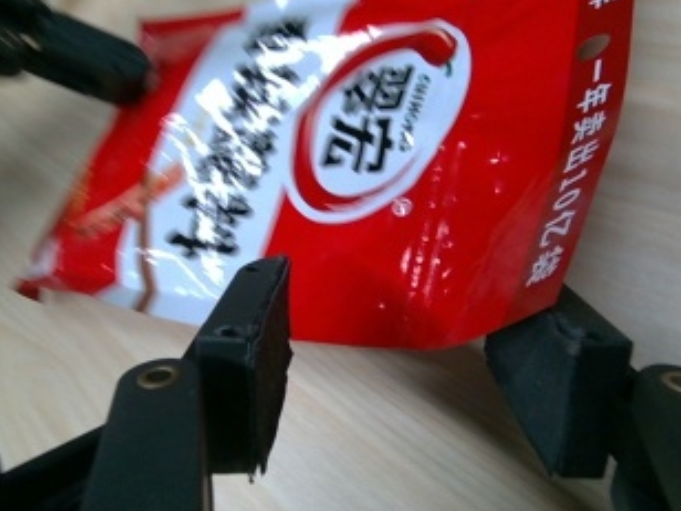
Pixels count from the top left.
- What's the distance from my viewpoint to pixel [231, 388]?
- 70 mm
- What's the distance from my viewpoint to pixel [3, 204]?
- 261 mm
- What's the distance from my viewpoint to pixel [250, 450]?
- 72 mm
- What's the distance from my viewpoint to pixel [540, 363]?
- 78 mm
